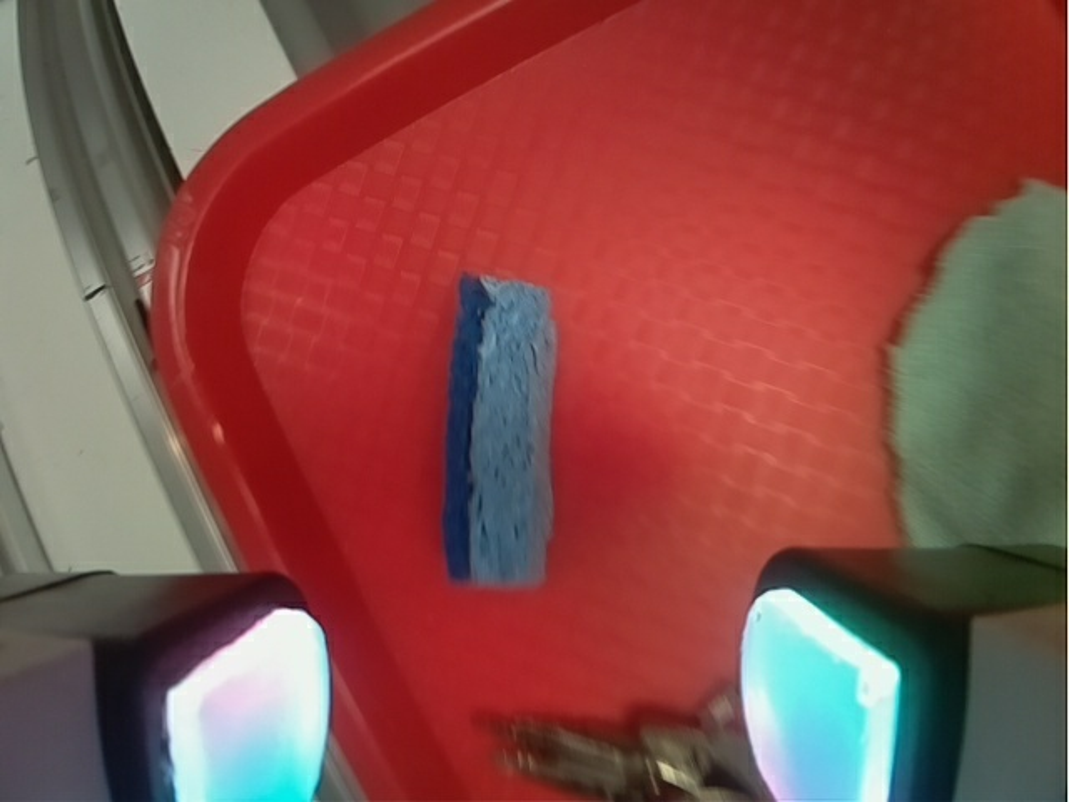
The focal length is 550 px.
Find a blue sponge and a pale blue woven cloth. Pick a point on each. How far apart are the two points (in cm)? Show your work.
Blue sponge: pixel (498, 428), depth ≈ 11.9 cm
Pale blue woven cloth: pixel (986, 385), depth ≈ 12.2 cm
Gap in the image plane ≈ 11.6 cm
Depth gap = 12.2 - 11.9 = 0.3 cm
Total distance = √(gap in the image plane² + depth gap²) = √(11.6² + 0.3²) = 11.6 cm
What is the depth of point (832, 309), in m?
0.137
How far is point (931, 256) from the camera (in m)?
0.134
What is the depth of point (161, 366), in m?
0.142
